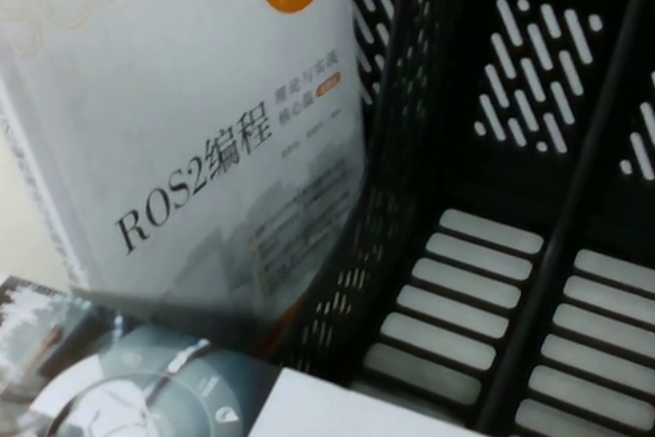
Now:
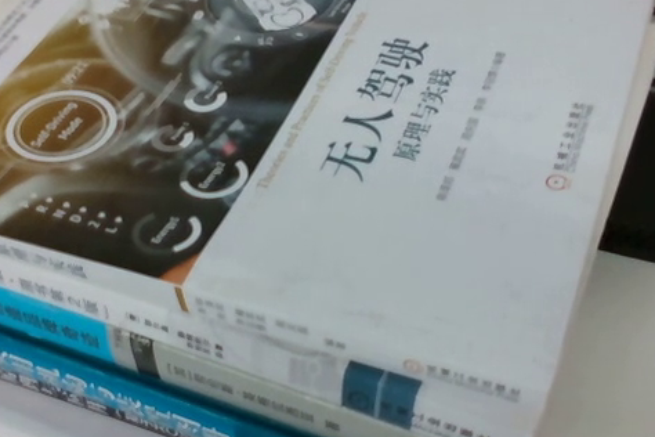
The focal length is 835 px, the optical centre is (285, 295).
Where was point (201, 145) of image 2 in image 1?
out of view
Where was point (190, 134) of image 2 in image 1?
out of view
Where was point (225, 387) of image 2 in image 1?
out of view
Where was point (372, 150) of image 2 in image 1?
out of view
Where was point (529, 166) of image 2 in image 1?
out of view
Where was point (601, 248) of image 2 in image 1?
out of view
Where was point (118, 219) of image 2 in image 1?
out of view
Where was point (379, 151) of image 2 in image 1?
out of view
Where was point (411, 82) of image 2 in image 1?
out of view
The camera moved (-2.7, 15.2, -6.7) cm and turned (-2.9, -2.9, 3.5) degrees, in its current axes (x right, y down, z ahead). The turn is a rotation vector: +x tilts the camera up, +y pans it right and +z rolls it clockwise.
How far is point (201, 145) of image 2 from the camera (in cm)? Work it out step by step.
Match in image 1: out of view, so can't triangulate
Depth by eye ≈ 27.8 cm
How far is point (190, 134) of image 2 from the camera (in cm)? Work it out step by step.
Match in image 1: out of view, so can't triangulate
Depth by eye ≈ 28.2 cm
